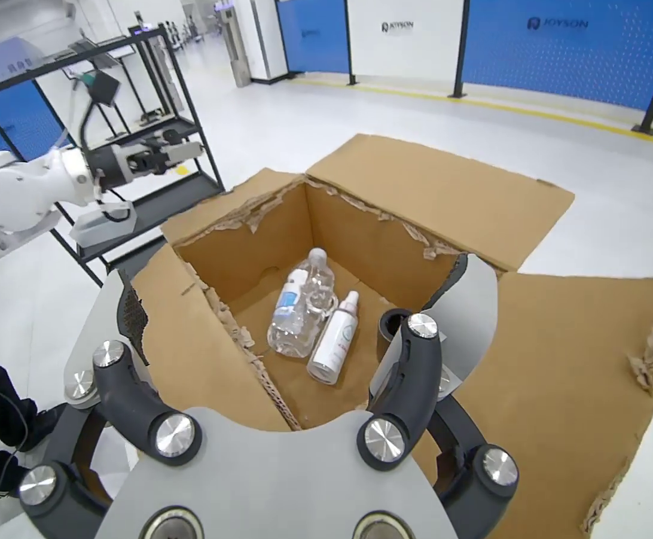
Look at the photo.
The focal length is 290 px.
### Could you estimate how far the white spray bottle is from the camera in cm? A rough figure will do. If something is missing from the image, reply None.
37 centimetres.

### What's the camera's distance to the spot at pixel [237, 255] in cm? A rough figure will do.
43 centimetres.

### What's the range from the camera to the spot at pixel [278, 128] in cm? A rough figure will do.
271 centimetres.

